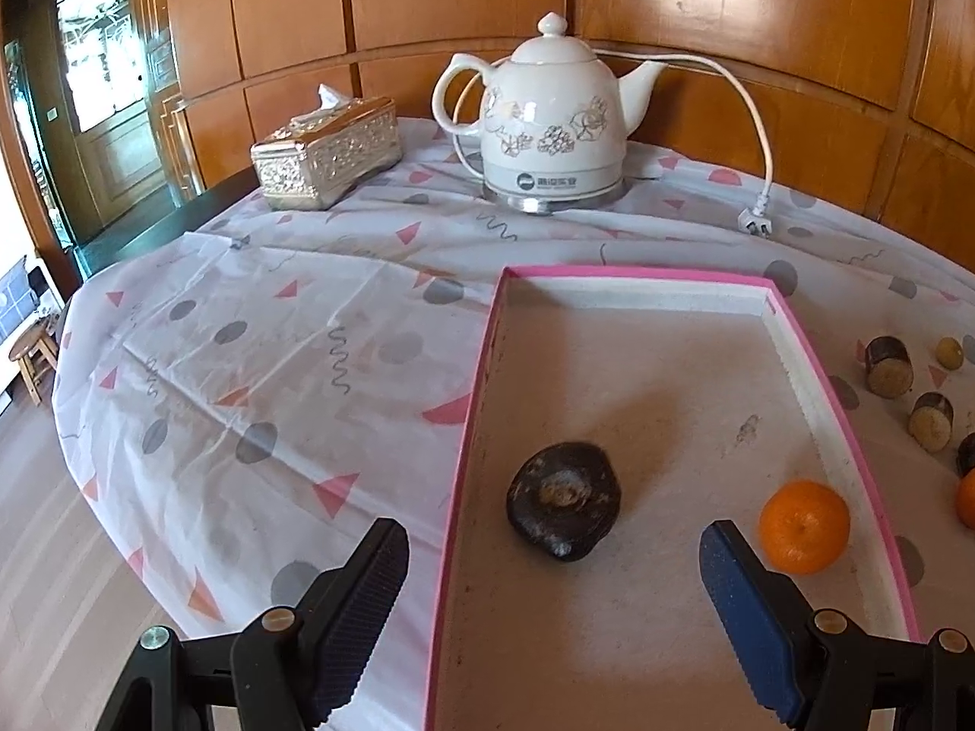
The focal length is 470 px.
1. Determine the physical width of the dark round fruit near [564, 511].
4.7 cm
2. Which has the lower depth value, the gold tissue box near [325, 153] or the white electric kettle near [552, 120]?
The white electric kettle
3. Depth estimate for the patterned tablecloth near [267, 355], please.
28.9 cm
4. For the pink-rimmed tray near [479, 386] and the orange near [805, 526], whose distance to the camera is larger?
The pink-rimmed tray
